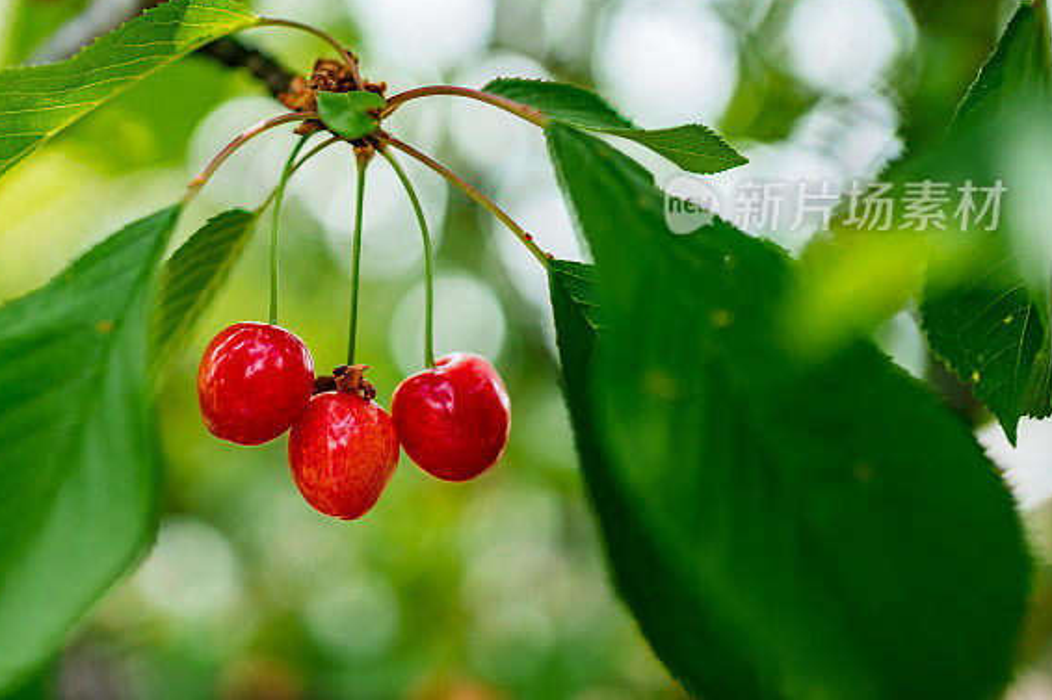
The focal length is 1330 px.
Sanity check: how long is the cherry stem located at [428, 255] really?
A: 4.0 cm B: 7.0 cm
A
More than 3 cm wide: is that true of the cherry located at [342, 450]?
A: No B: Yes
A
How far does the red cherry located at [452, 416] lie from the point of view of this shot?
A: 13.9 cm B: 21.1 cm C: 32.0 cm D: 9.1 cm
B
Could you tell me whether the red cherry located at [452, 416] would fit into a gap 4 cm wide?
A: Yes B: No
A
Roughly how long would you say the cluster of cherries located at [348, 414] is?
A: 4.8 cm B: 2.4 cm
A
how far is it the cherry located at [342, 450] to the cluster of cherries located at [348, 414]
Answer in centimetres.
0.6 cm
